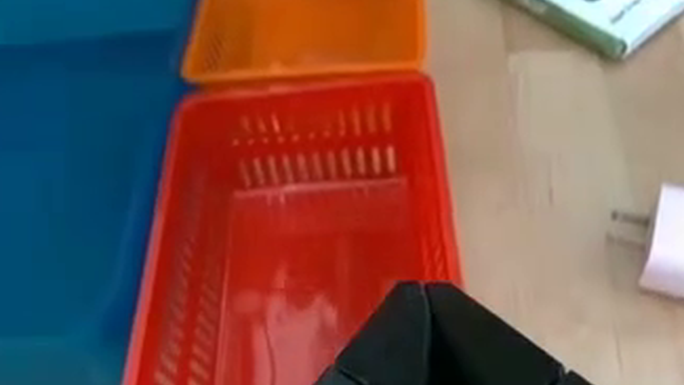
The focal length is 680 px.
[INFO] closer one (the spot at x=344, y=343, the spot at x=628, y=152): spot at x=344, y=343
[INFO] the spot at x=506, y=224 camera depth (cm): 30.4
[INFO] depth reading for the spot at x=459, y=116 (cm): 34.7
[INFO] foreground pick, the spot at x=173, y=272 vs the spot at x=28, y=188: spot at x=173, y=272
[INFO] the spot at x=173, y=272 ↔ the spot at x=344, y=343 distance (cm): 7.4
[INFO] camera range to the spot at x=384, y=137 (cm): 31.3
[INFO] line length the spot at x=384, y=137 to the spot at x=506, y=224 (cm): 6.7
